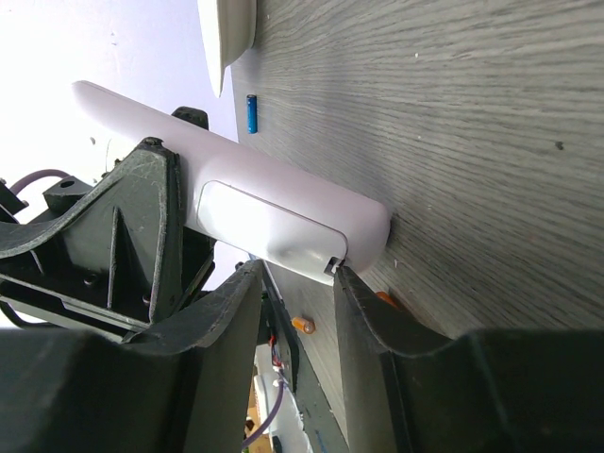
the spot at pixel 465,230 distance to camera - 10.7 centimeters
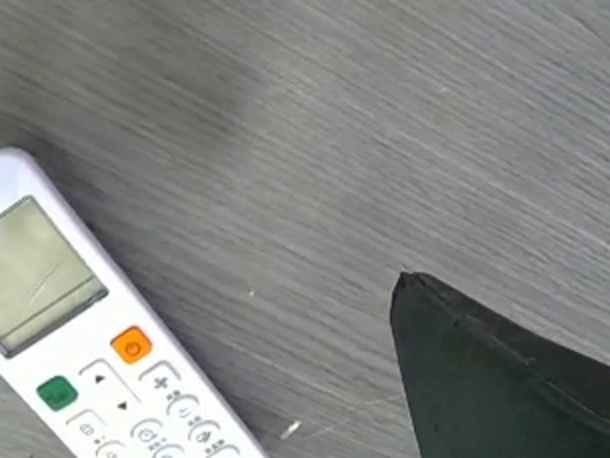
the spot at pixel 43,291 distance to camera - 20.6 centimeters
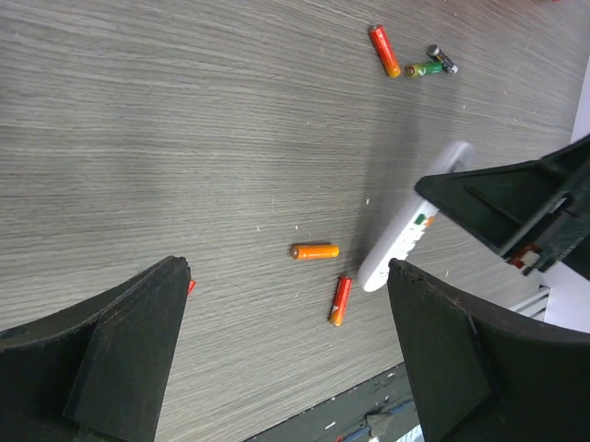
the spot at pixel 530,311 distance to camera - 66.8 centimeters
